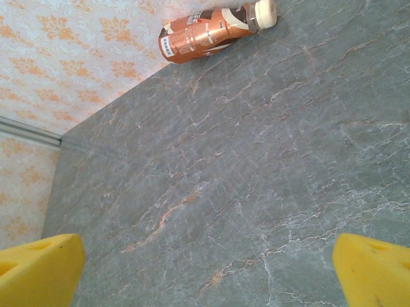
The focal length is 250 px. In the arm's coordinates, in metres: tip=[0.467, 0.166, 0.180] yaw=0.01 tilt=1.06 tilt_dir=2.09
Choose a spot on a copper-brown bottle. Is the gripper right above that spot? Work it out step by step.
Copper-brown bottle: pixel (211, 32)
Spot straight below the gripper: (334, 253)
Gap right in the image ≈ -0.084 m
Gap up in the image ≈ 0.265 m
Image right, in the arm's axes = (cos(yaw), sin(yaw)) = (cos(0.01), sin(0.01)) = (1.000, 0.010)
Image up, in the arm's axes = (-sin(yaw), cos(yaw)) = (-0.010, 1.000)
Move = gap right · image right + gap up · image up = -0.084 · (1.000, 0.010) + 0.265 · (-0.010, 1.000) = (-0.087, 0.264) m
Goal = tip + move = (0.467, 0.166) + (-0.087, 0.264) = (0.380, 0.430) m
Length of the move = √((-0.087)² + 0.264²) = 0.278 m
Lined up (within 0.02 m)? 0.278 ≥ 0.02, so no
